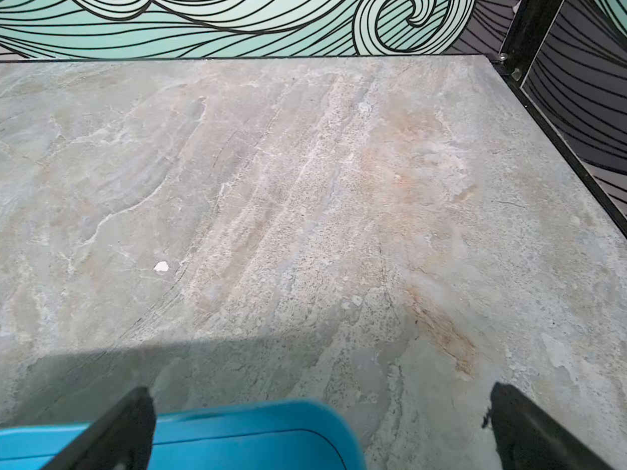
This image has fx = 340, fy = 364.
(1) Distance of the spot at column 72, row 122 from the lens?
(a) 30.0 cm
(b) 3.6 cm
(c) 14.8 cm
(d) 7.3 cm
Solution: a
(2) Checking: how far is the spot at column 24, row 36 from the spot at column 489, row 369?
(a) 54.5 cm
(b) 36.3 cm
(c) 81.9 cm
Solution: a
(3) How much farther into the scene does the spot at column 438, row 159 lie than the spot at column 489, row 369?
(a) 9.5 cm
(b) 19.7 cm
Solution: a
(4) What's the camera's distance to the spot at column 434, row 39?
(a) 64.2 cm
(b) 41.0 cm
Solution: b
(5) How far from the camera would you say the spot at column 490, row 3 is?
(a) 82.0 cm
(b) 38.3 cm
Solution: b
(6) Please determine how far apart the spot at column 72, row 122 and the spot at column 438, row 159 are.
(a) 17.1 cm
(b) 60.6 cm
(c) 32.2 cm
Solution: c
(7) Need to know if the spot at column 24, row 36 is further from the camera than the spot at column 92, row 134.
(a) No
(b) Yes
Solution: b
